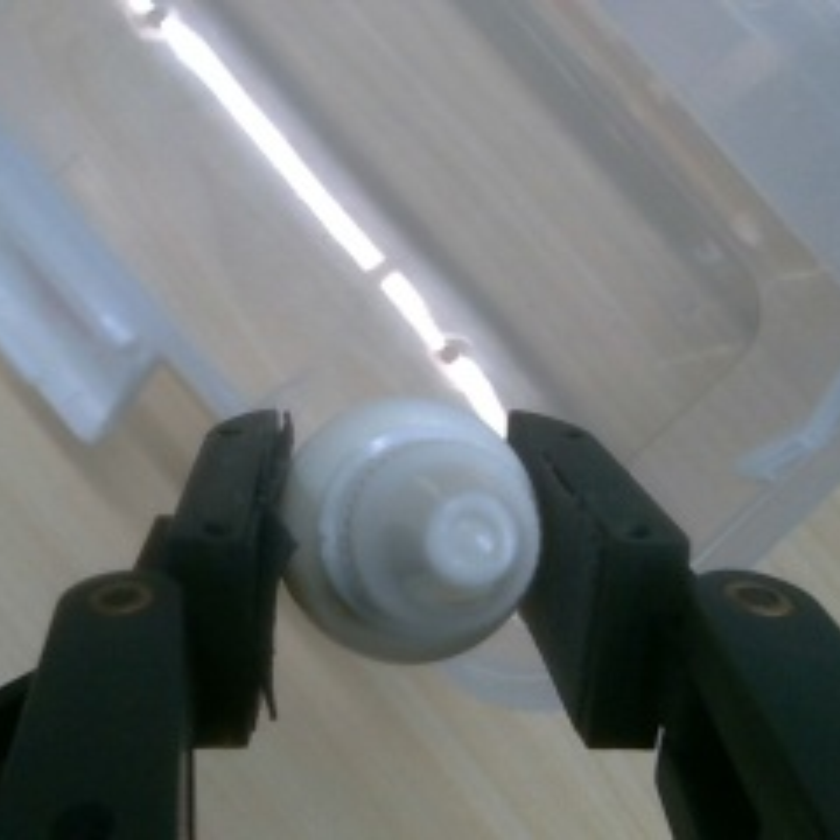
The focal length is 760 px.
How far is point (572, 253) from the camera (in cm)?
27.9
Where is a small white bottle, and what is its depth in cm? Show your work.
Location: (407, 505)
Endpoints: (411, 400), (411, 659)
Span in the image = 659 − 400 = 259 px
Real span ≈ 3.0 cm
Depth = focal length × real span / span in the image = 760 × 3.0 / 259 = 8.8 cm
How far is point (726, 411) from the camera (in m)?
0.278
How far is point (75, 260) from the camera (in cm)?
17.1
